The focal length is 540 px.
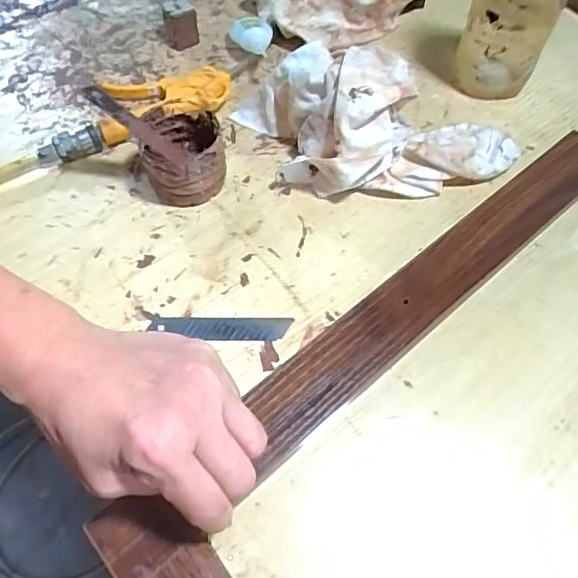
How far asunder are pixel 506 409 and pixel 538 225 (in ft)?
0.491

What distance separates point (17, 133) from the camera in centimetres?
47.1

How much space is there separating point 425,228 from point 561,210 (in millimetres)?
107

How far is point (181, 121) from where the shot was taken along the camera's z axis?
431mm

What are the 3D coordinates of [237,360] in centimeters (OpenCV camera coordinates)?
(-3.4, 4.8, 35.8)

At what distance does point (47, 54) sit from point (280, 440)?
0.445 metres

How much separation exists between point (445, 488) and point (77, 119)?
42.4 cm

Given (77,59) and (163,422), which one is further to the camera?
(77,59)

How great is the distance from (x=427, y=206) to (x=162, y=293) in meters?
0.216

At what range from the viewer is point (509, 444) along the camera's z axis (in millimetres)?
327

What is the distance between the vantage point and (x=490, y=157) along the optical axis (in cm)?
45.2

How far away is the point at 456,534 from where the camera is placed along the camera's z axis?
0.301m

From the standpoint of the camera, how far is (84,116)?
0.487 m

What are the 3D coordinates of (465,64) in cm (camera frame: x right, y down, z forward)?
(15.9, -20.2, 48.1)

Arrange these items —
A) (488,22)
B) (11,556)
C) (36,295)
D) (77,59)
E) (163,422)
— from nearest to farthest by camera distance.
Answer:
(163,422)
(36,295)
(488,22)
(77,59)
(11,556)

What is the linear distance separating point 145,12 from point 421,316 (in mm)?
436

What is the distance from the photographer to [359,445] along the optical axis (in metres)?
0.327

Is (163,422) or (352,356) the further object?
(352,356)

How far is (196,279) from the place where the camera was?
393mm

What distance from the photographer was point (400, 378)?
347mm

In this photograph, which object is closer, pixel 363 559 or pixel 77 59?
pixel 363 559

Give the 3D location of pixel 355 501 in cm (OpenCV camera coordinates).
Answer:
(3.9, 12.4, 31.2)

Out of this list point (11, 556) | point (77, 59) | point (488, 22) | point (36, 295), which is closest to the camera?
point (36, 295)
